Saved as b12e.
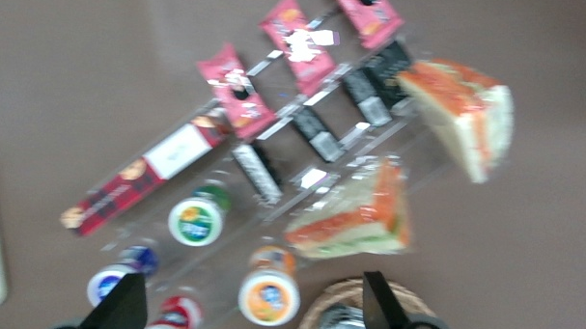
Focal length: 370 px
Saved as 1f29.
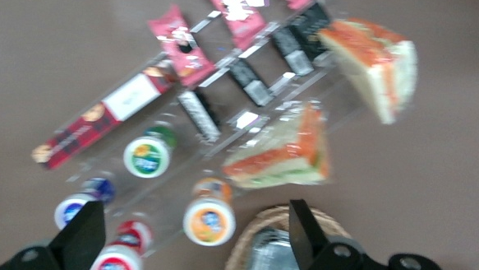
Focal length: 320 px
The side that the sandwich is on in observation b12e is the right.
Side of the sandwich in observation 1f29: right.
